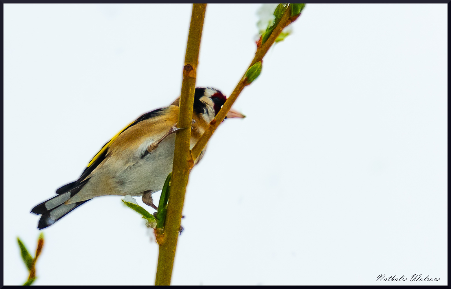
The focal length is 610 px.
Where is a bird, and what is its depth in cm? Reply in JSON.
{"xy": [135, 157], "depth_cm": 29.7}
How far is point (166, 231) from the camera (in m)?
0.21
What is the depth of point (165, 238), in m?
0.21
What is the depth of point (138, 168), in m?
0.30
